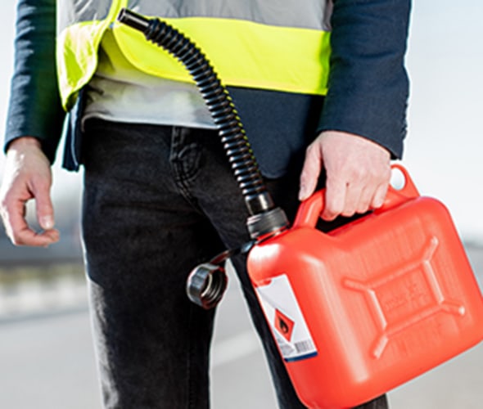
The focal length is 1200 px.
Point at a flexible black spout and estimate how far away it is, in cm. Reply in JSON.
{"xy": [221, 120], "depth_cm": 138.4}
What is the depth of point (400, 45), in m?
1.404
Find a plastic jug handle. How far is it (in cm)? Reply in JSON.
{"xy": [390, 201], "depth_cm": 141.5}
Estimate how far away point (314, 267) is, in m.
1.316
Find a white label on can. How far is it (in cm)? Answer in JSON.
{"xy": [286, 319], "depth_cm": 134.5}
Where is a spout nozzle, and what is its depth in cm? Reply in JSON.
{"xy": [133, 20], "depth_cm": 138.6}
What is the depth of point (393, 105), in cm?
139.3
